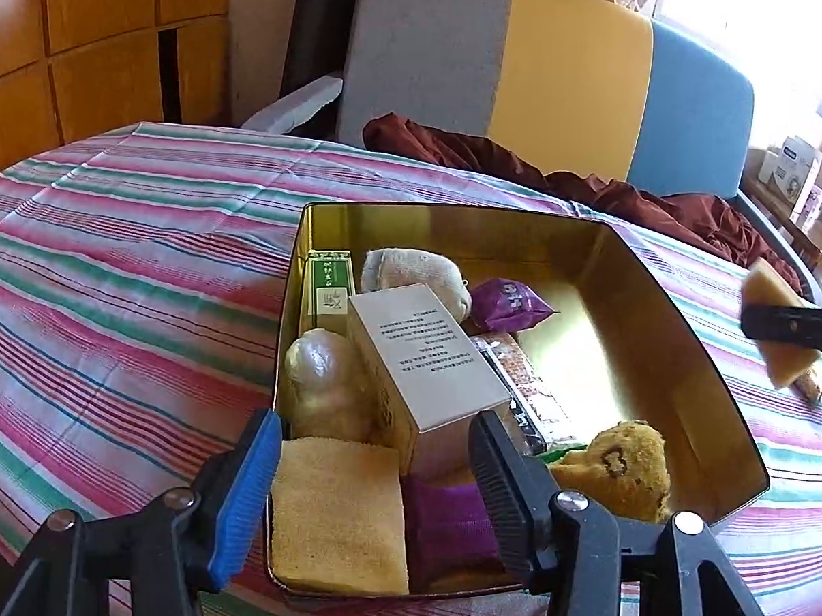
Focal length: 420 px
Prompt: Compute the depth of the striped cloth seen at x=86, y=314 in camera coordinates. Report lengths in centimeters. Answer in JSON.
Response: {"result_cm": 27.3}

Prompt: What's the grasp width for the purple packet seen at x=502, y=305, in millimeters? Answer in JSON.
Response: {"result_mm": 36}

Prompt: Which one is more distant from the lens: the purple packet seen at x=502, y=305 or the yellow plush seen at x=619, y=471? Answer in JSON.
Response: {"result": "purple packet"}

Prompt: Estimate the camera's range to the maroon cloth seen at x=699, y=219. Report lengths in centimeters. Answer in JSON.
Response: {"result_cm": 55.4}

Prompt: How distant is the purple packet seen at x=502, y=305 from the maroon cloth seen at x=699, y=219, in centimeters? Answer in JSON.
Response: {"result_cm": 58.4}

